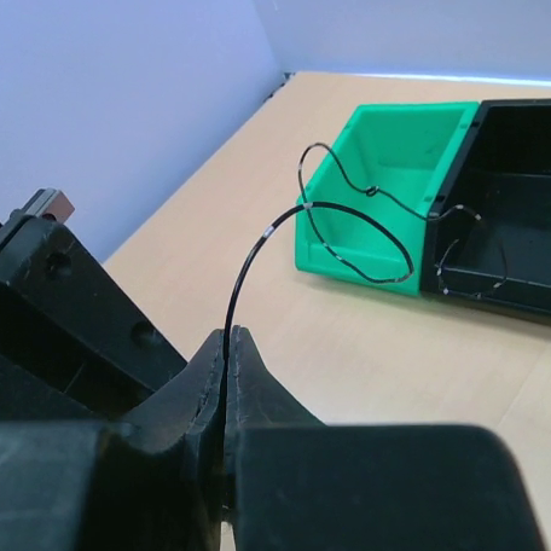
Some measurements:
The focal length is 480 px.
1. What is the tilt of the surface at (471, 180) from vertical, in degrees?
1 degree
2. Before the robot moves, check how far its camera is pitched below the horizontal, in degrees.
44 degrees
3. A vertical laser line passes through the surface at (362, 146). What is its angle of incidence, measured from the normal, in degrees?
86 degrees
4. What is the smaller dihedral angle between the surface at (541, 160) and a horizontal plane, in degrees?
89 degrees
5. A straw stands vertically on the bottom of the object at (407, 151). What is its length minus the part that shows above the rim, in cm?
7.5 cm
